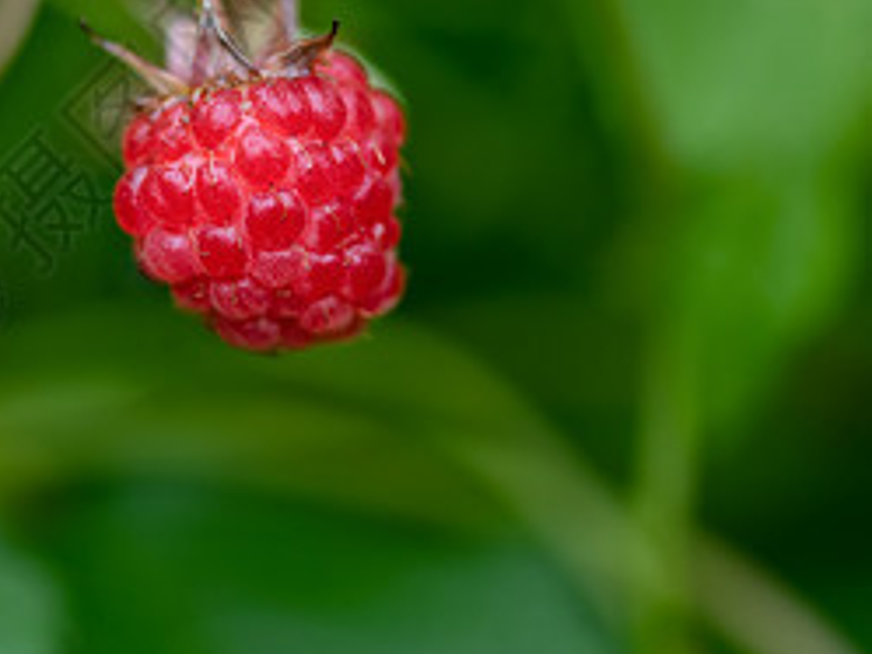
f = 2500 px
The true width of the red raspberry @ (267, 194) is 1.6 centimetres.
The red raspberry @ (267, 194) has a depth from the camera of 14.4 centimetres.
